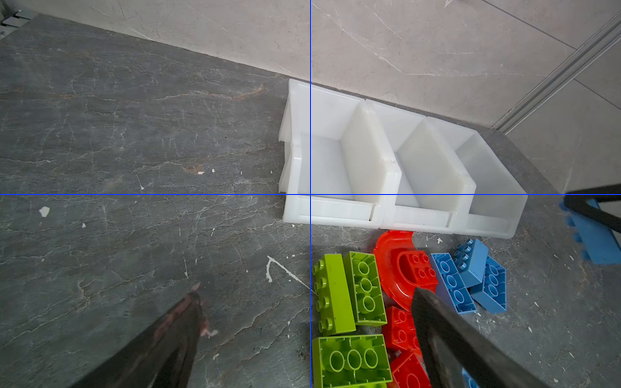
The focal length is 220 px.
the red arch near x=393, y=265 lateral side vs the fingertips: right
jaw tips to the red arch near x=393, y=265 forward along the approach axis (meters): 0.126
